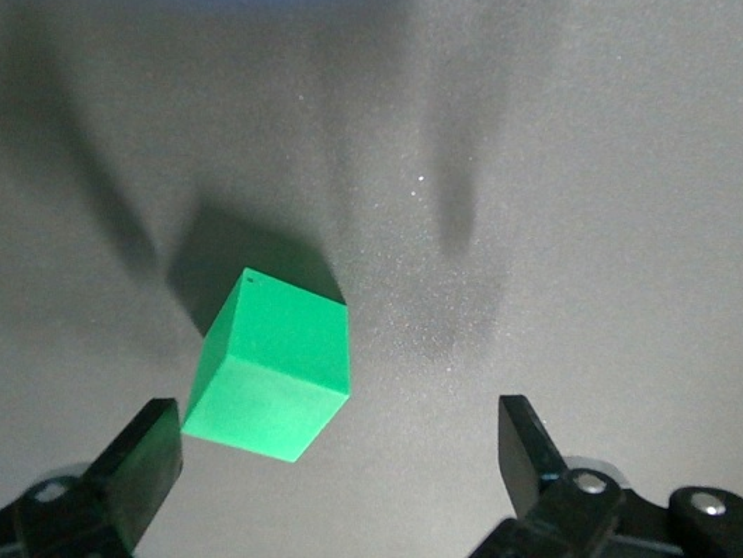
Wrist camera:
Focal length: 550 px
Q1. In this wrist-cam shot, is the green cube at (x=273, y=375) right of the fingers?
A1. no

